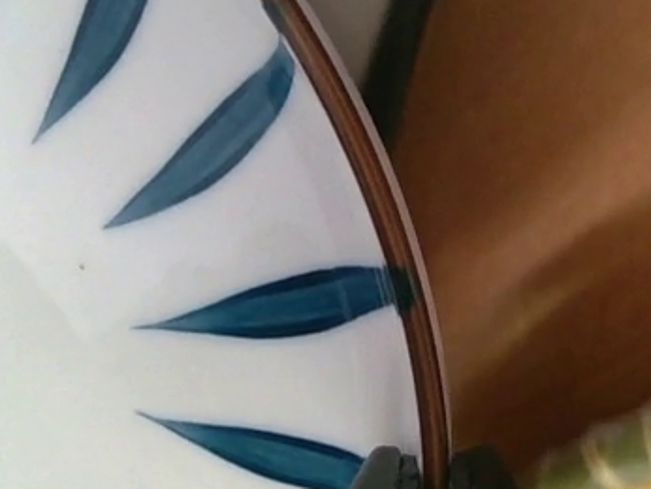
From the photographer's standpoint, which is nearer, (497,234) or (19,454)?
(497,234)

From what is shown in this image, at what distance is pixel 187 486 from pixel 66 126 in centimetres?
6.5

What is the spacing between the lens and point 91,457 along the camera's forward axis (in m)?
0.142

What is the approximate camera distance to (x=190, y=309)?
12.5 centimetres

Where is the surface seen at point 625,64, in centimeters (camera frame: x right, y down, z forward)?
(4.0, -2.4, 9.4)

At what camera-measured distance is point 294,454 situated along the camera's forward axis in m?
0.126

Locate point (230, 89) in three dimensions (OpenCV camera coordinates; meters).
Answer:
(-0.013, -0.022, 0.108)

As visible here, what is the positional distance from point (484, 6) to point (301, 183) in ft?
0.118

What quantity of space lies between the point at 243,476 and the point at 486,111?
7.5cm

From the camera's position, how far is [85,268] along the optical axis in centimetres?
13.1

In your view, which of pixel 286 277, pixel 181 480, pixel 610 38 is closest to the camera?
pixel 610 38

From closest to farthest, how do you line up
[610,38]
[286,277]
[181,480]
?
[610,38] < [286,277] < [181,480]

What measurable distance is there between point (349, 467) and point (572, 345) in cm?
4.1

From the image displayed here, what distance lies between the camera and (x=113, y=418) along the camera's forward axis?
13.8 cm

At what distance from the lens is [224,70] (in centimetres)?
10.7

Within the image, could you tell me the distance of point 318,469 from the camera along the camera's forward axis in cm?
12.4

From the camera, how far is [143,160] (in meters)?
0.119

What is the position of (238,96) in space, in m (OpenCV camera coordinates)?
(-0.012, -0.021, 0.108)

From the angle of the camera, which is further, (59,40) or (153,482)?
(153,482)

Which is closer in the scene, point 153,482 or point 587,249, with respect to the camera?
point 587,249

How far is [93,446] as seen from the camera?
14.1 centimetres

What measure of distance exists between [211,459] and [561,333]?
64 mm
